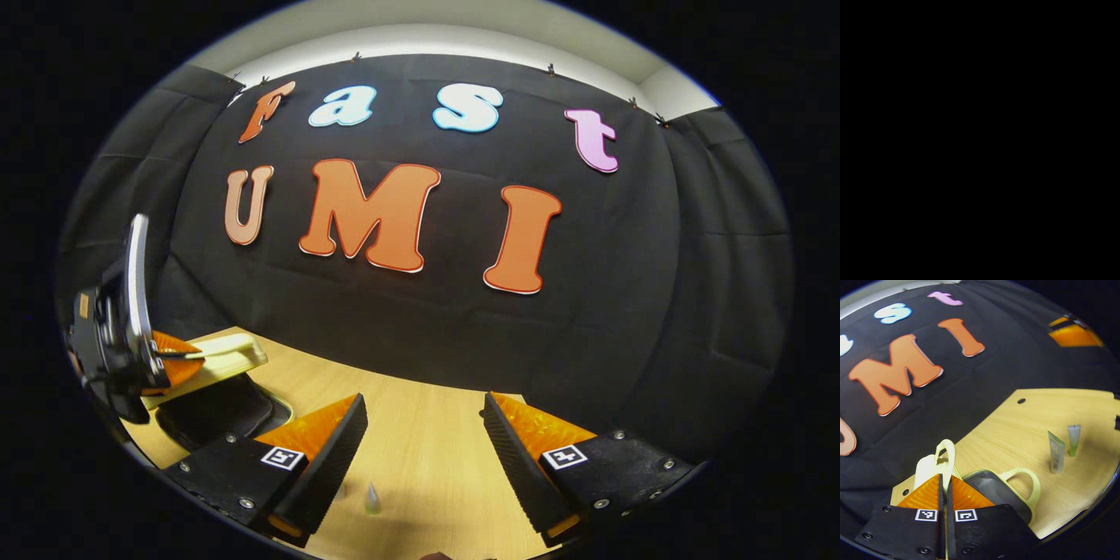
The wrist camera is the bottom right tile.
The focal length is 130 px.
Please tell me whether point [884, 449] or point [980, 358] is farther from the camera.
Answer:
Point [980, 358].
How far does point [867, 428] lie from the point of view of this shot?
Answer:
Approximately 28.3 centimeters.
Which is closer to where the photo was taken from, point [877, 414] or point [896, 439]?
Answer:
Point [877, 414].
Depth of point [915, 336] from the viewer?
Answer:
Approximately 28.3 centimeters.
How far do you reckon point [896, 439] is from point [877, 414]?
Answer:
Approximately 12.8 centimeters.
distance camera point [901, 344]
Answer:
Approximately 26.1 centimeters.
